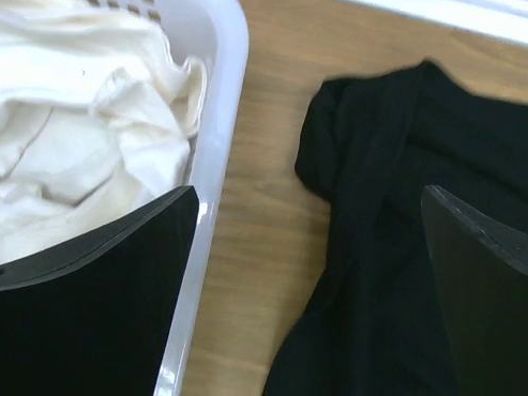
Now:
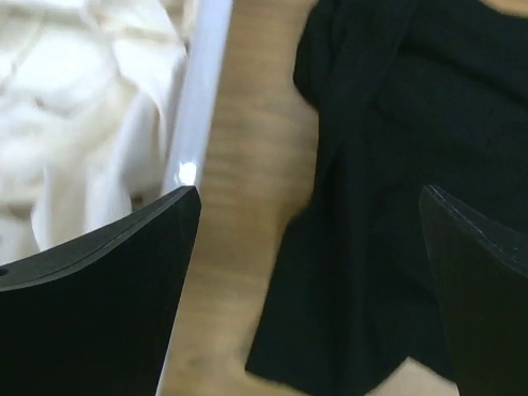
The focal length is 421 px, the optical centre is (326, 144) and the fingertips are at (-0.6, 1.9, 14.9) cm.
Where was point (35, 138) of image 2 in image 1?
[39, 228]
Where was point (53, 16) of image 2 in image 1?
[60, 104]
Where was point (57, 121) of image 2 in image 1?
[61, 211]
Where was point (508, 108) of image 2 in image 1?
[504, 197]
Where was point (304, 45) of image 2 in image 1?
[306, 133]
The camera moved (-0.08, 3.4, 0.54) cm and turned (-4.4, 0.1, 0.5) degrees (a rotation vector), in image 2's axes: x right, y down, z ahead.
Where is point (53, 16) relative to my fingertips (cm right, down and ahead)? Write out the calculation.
In image 1: (60, 104)
Lens distortion: small
Corrected for the turn = (60, 104) rotated by (4.4, -0.1, -0.5) degrees = (56, 73)
Shift in y = 73 − 16 = 57 px
Pixels from centre = 73 − 144 = -71 px
Depth = (focal length × move down − pixels from centre × move ahead) ÷ shift = (421 × 3.4 − (-71) × 0.54) ÷ 57 = (1431.4 − (-38.34)) ÷ 57 = 1469.74 ÷ 57 = 25.8 cm
Right of the camera ≈ -17.0 cm
Down from the camera ≈ -7.9 cm
Offset = (right, down, depth) − fingertips = (-17.0, -7.9, 25.8) − (-0.6, 1.9, 14.9) = (-16.4, -9.8, 10.9) cm
Would closing now pinch that exact spot? no
